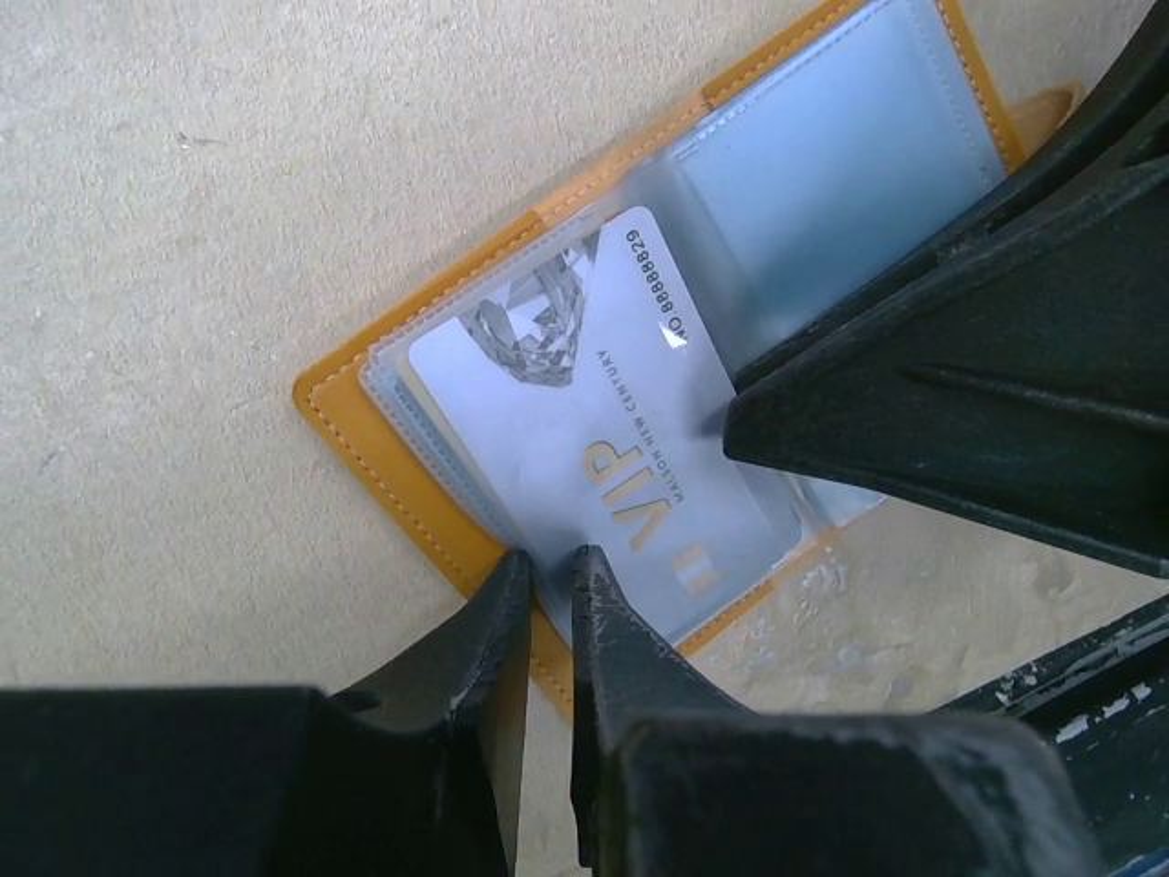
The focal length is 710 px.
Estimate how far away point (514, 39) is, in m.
0.135
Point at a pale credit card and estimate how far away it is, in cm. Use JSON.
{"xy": [578, 384], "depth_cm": 14.5}
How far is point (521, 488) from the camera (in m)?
0.147
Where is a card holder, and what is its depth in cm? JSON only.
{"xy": [769, 229], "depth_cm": 15.2}
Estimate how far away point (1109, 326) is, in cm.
11.0
